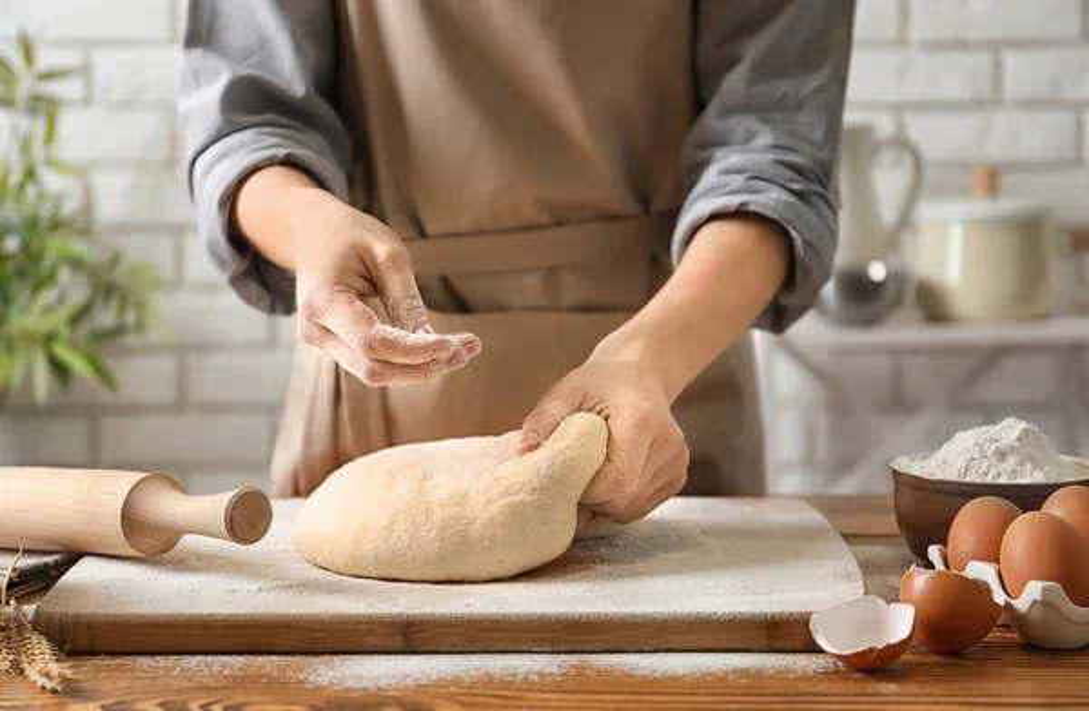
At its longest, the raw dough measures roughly 18 centimetres.
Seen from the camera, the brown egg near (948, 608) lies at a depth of 98 centimetres.
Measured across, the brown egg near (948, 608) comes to 4 centimetres.
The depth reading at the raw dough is 113 centimetres.
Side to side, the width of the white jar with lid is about 15 centimetres.
